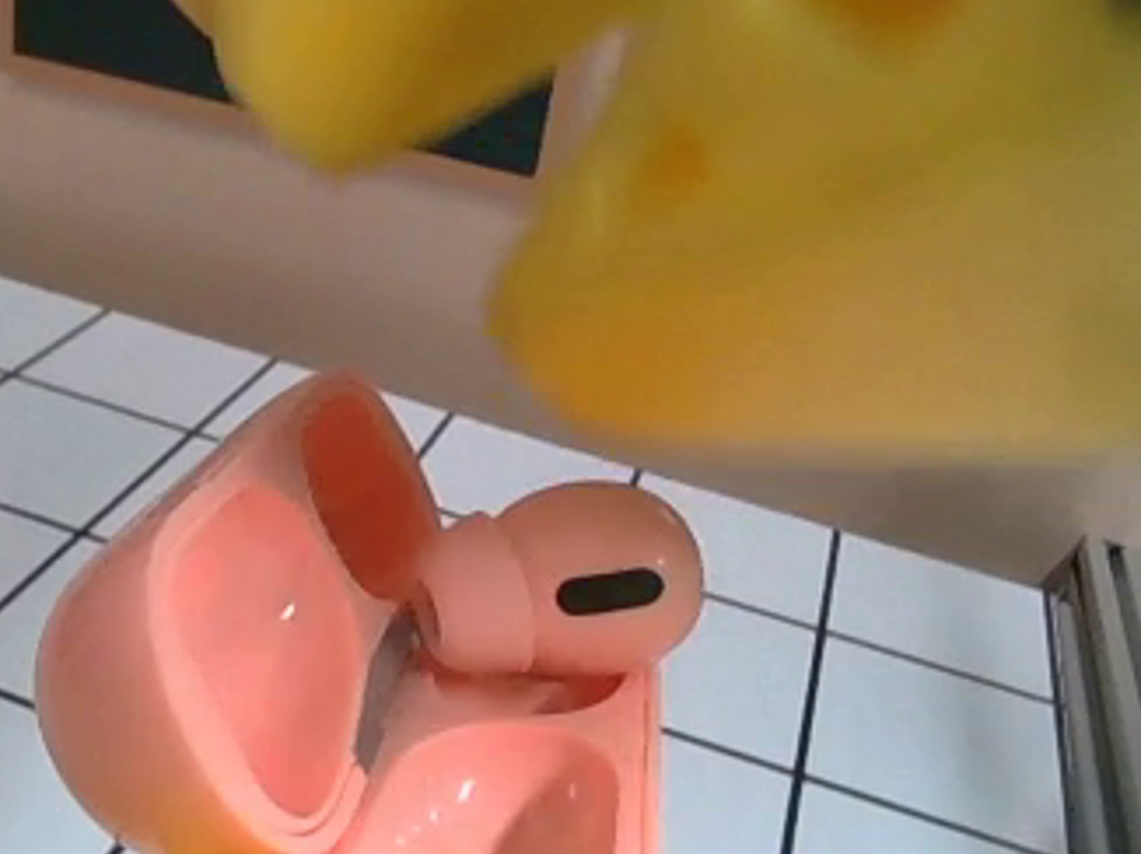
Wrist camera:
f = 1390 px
If the lid and the small salmon-pink earbud near (575,586) were packed into a tray keeping their left-to-right order from the photo, which end would the small salmon-pink earbud near (575,586) go in, right or left?
Answer:
right
Making a two-panel strip of the small salmon-pink earbud near (575,586) and the lid arranged as they are in the photo, which panel goes on the left, the lid or the small salmon-pink earbud near (575,586)?
Answer:
the lid
